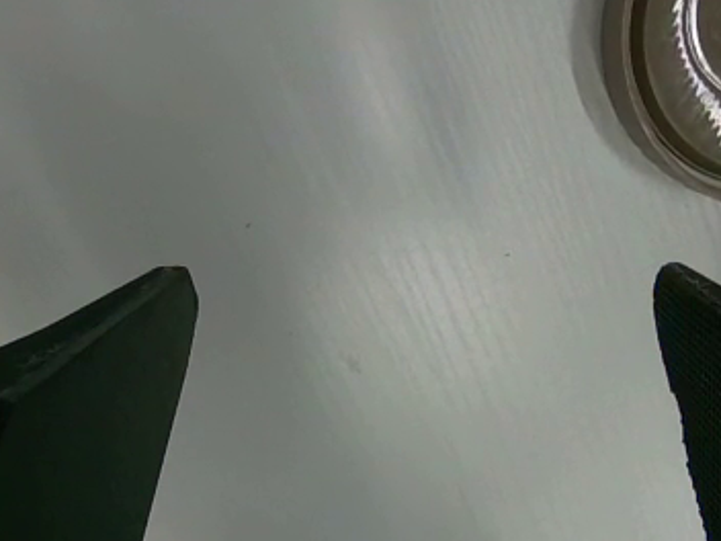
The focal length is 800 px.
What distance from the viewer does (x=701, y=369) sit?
0.124 metres

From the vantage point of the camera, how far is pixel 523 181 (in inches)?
10.12

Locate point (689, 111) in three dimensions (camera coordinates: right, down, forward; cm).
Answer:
(10.6, -5.1, 24.8)

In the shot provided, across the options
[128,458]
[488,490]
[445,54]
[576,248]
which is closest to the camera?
[128,458]

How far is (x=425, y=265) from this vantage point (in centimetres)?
26.2

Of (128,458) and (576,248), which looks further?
(576,248)

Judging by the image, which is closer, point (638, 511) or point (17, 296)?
point (17, 296)

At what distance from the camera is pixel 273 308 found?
0.860 feet

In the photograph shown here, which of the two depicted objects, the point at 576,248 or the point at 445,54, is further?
the point at 576,248

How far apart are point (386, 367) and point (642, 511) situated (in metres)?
0.112

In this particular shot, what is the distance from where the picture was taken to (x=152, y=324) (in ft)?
0.433

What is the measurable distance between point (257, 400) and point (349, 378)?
1.22 inches

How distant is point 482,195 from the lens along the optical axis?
257 millimetres

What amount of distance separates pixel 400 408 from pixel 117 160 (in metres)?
0.122

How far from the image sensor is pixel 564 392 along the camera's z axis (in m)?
0.279

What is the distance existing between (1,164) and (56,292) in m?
0.042

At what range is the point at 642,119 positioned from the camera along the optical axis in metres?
0.243

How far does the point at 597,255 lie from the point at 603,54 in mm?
67

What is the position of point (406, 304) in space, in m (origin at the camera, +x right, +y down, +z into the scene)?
(0.015, 0.011, 0.265)

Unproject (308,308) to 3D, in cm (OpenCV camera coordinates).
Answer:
(-1.7, 1.2, 26.3)

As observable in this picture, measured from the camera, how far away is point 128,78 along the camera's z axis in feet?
0.782

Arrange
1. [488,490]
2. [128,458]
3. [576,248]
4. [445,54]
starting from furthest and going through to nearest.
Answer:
[488,490] → [576,248] → [445,54] → [128,458]

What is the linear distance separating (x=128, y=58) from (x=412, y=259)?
10.7cm
